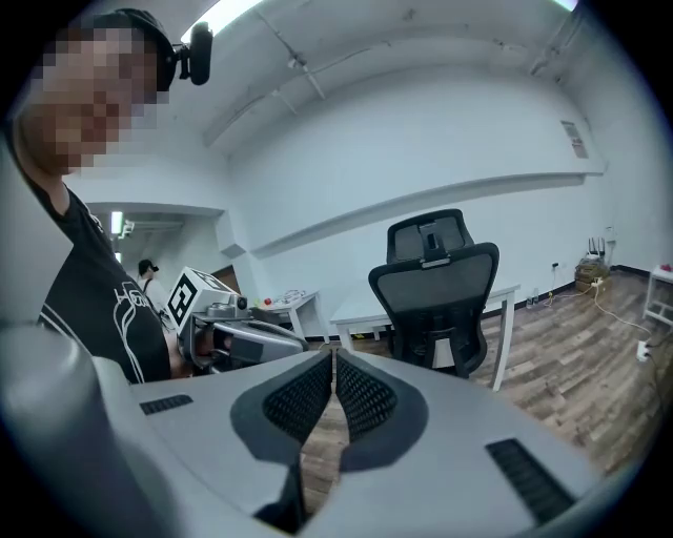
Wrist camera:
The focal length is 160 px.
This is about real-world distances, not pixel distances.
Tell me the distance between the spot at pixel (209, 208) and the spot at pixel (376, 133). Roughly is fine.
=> 2.1 meters
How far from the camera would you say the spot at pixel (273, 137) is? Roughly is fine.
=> 1.6 meters
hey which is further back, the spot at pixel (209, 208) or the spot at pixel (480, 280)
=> the spot at pixel (209, 208)
